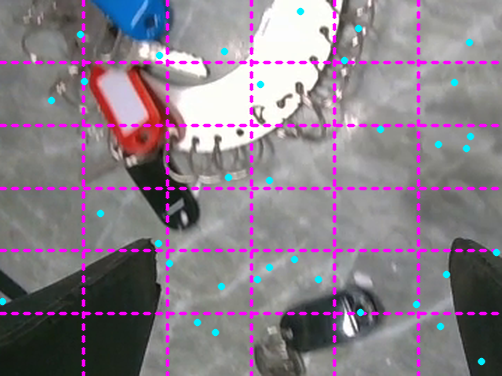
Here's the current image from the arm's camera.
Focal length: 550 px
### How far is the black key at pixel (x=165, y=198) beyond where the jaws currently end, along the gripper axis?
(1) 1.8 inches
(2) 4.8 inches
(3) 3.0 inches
(3) 3.0 inches

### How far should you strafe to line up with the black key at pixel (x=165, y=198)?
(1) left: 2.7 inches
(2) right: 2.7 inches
(1) left: 2.7 inches

